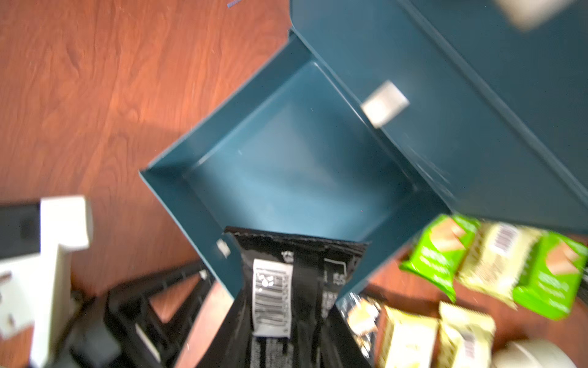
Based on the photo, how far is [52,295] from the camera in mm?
110

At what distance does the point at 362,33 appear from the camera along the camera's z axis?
10.6cm

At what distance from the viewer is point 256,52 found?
24.9 centimetres

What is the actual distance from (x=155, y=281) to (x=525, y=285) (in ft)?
1.129

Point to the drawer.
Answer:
[179, 194]

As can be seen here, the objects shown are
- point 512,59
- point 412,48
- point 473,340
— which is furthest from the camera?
point 473,340

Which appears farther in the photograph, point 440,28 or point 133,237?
point 133,237

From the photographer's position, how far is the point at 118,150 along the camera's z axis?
0.243m

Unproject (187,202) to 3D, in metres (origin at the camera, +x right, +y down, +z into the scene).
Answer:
(-0.102, 0.020, 0.213)

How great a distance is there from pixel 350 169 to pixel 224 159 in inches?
5.71

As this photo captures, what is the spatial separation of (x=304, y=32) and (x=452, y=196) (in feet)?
0.489

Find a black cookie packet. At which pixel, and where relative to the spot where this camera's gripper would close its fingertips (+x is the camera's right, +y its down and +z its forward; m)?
(305,254), offset (0.006, -0.026, -0.019)

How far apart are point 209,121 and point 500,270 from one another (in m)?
0.318

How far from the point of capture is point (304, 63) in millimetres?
237

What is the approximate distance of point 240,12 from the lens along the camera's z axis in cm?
25.2

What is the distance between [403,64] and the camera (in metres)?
0.098

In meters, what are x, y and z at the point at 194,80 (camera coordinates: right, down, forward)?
(-0.111, -0.114, 0.248)

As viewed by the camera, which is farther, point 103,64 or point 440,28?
point 103,64

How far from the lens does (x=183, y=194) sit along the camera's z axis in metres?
0.218
